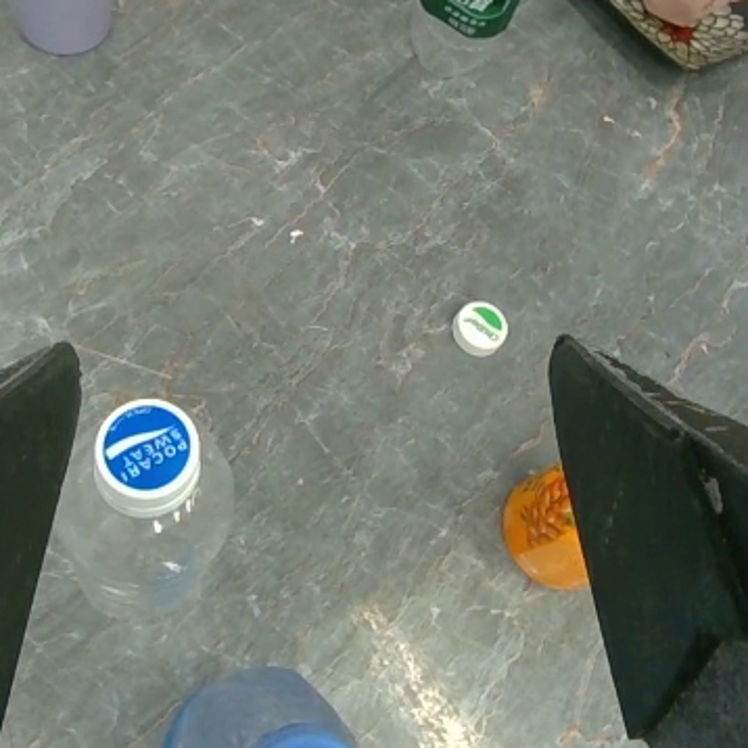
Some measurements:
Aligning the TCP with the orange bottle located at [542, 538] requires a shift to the right.
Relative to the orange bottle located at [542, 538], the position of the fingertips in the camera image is higher.
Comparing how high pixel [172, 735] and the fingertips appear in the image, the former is lower.
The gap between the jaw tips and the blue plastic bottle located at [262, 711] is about 13.4 cm.
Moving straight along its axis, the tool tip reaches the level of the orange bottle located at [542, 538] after 7.3 cm.
